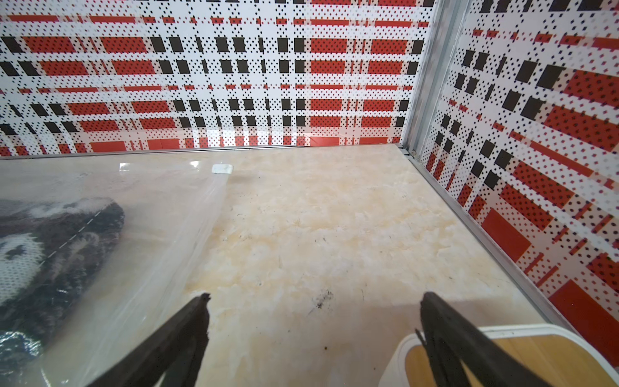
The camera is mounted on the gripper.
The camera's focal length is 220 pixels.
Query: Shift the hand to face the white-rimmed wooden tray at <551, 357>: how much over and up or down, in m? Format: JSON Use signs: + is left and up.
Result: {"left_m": -0.152, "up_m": -0.062}
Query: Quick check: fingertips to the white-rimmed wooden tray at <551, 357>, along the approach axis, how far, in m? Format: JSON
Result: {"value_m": 0.018}
